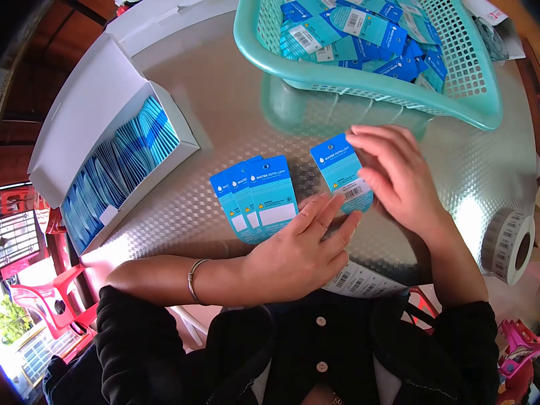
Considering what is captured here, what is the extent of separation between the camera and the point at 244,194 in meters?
0.233

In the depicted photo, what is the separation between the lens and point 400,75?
171 mm

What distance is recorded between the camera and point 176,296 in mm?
200

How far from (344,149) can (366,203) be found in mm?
68

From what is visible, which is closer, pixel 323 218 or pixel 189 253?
pixel 323 218

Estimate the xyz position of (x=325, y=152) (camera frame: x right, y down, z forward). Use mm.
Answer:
(62, -58, 226)

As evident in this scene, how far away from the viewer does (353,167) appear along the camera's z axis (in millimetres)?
226

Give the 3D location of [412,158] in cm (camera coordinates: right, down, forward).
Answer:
(13.9, -4.5, 16.5)

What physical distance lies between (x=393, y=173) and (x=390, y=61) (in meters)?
0.138

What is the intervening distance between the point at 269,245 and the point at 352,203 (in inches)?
4.32

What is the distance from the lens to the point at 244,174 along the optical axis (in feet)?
0.752

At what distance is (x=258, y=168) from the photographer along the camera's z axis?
0.228 m

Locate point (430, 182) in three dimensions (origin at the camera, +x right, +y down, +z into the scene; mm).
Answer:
(165, -23, 167)

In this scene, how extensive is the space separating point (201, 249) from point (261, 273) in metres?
0.103

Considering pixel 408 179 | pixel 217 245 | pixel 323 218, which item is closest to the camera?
pixel 408 179

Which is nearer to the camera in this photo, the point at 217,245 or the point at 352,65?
the point at 352,65

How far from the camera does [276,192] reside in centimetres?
23.2

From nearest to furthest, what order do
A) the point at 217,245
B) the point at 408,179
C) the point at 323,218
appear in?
the point at 408,179, the point at 323,218, the point at 217,245

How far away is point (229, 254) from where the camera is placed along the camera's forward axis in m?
0.253

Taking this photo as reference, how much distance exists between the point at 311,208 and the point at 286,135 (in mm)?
162

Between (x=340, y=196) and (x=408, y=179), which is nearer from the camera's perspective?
(x=408, y=179)

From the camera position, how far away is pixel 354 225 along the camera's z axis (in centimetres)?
21.5

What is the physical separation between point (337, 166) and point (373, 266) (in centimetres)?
13.6
